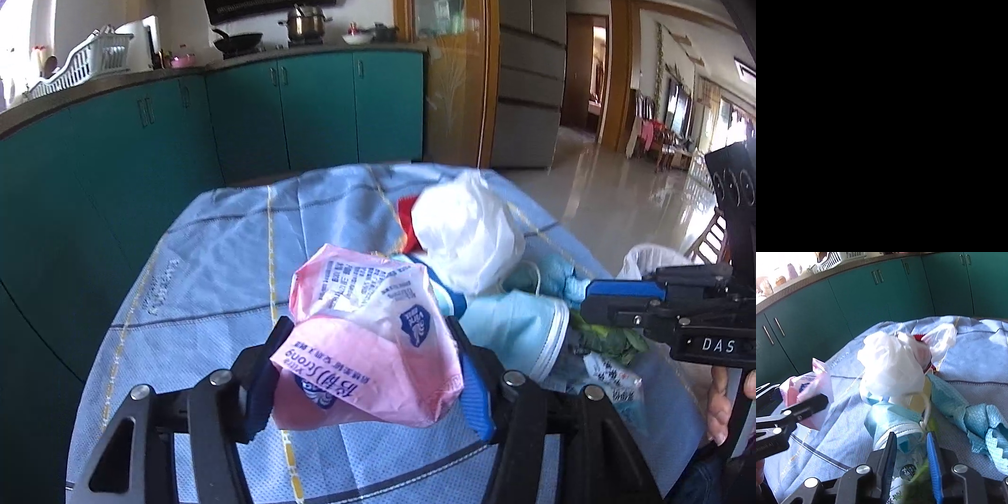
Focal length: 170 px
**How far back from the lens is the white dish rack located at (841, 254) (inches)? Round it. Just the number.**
34

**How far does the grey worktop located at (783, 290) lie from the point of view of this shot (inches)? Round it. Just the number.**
23

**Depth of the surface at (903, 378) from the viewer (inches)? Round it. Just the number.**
6

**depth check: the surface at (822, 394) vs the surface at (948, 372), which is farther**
surface at (948, 372)

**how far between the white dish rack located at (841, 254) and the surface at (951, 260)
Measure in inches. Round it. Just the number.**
40

